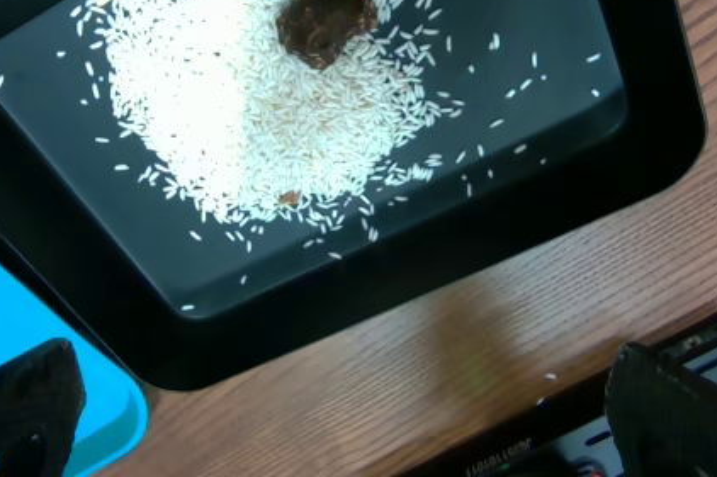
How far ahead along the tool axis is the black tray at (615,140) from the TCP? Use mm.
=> Close to 167 mm.
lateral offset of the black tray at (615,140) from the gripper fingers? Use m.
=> Best guess: 0.126 m to the right.
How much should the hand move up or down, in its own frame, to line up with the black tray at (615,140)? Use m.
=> The gripper should go 0.022 m down.
